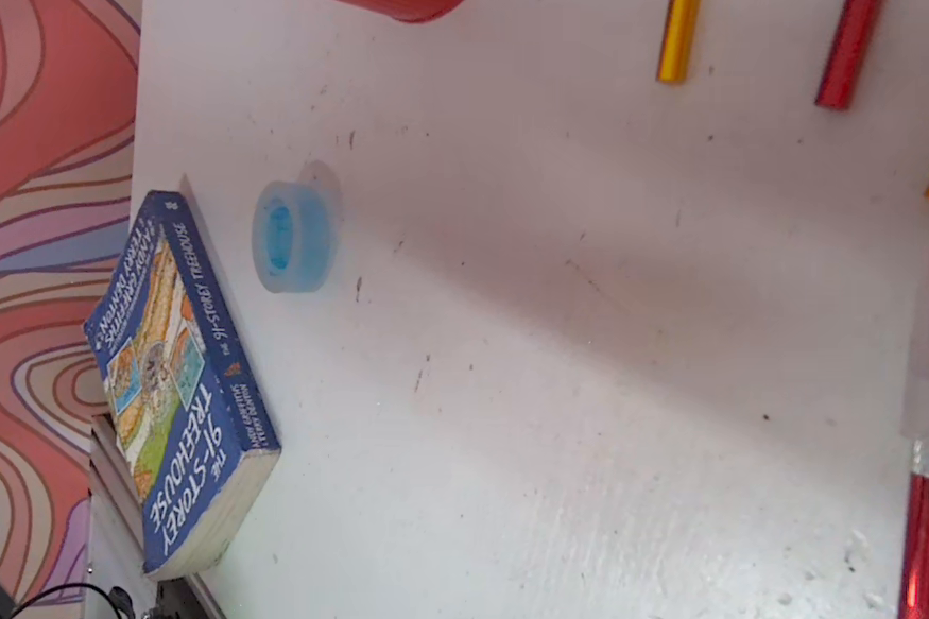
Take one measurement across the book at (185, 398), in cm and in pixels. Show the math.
Physical size ≈ 21.4 cm
Edges: (138, 211), (223, 550)
Apparent size = √((223 - 138)² + (550 - 211)²) = 349 px
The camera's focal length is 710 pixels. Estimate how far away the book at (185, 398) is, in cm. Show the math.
Depth = focal length × physical size / apparent size = 710 × 21.4 / 349 = 43.5 cm
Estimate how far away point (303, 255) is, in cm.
33.9
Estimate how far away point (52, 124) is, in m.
0.570
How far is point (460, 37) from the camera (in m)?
0.274
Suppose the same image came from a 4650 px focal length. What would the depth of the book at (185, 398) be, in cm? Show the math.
Depth = focal length × physical size / apparent size = 4650 × 21.4 / 349 = 285.1 cm
